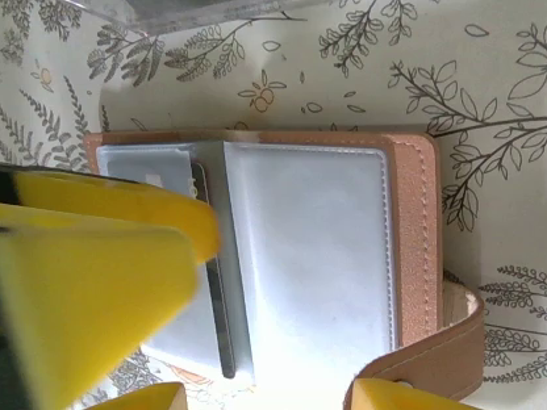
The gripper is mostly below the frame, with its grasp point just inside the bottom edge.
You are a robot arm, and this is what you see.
Does the TCP fall short of the grey-blue pocket near (307, 251) after 1 inch along its heading? (Y/N) Answer: Y
For alignment with the grey-blue pocket near (307, 251), what lateral step should the arm take, in inches? Answer: Right: 0.5 inches
